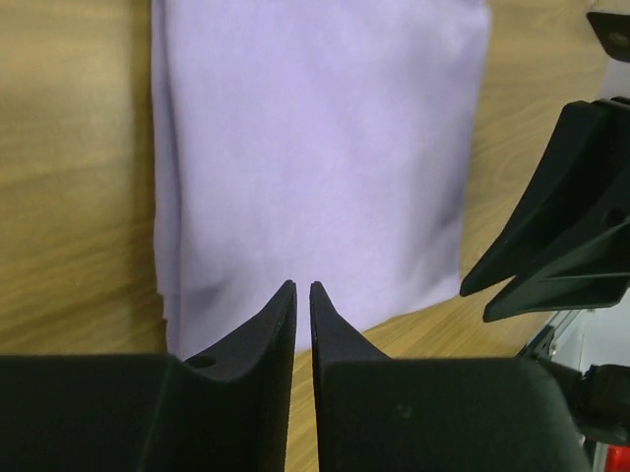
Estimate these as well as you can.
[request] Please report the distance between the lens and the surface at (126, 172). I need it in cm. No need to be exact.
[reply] 15 centimetres.
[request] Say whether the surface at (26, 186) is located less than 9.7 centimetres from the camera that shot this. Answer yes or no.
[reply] No.
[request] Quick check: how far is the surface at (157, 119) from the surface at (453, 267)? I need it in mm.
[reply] 274 millimetres.
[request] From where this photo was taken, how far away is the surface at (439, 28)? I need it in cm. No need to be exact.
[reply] 25 centimetres.
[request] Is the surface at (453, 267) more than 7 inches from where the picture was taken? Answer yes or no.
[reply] Yes.
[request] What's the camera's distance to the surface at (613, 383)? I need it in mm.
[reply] 444 millimetres.
